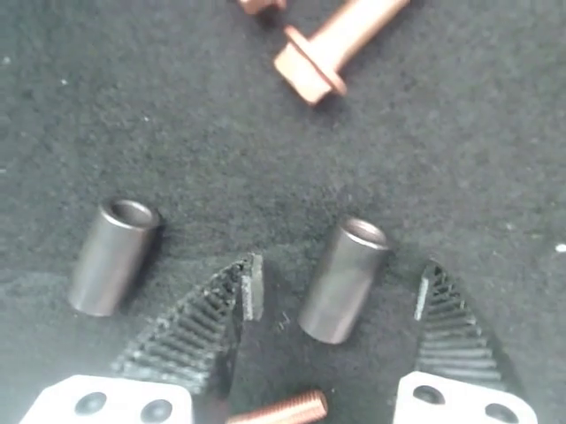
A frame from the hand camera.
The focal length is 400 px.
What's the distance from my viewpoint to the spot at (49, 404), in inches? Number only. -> 2.9
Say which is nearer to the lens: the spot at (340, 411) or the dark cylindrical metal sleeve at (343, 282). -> dark cylindrical metal sleeve at (343, 282)
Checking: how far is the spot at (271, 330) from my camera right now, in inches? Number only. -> 5.4
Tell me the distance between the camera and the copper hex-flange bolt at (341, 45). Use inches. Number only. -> 4.0
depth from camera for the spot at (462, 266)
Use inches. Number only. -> 4.8
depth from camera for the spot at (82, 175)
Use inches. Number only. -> 5.2
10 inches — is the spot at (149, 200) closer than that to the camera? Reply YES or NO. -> YES
